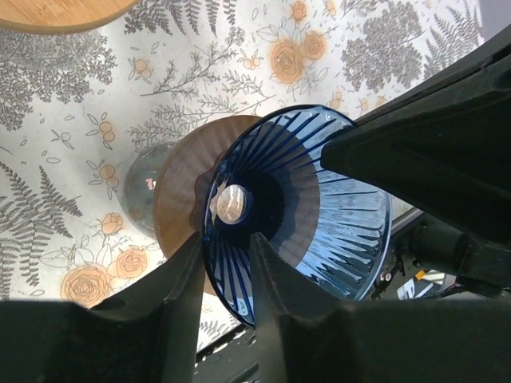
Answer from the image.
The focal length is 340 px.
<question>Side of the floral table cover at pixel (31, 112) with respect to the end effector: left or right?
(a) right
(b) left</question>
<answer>(b) left</answer>
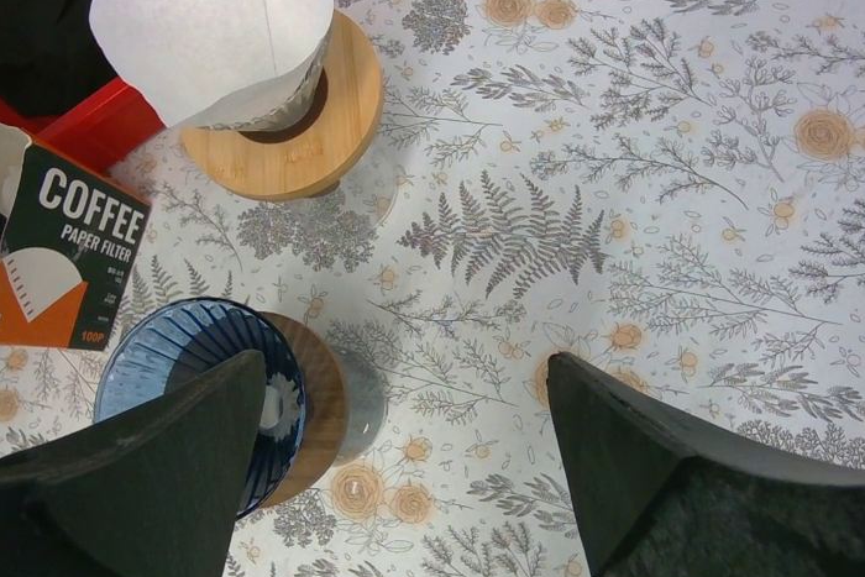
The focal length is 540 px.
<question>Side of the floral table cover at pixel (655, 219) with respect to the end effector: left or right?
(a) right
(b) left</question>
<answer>(a) right</answer>
